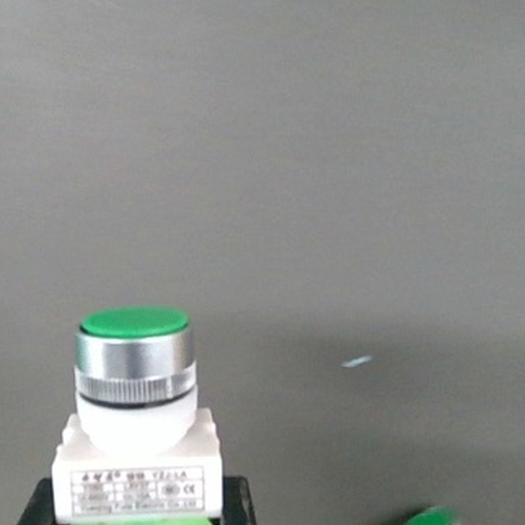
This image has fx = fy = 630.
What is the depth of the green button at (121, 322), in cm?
14.4
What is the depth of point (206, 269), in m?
0.296
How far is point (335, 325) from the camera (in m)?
0.298
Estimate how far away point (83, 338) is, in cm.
14.0
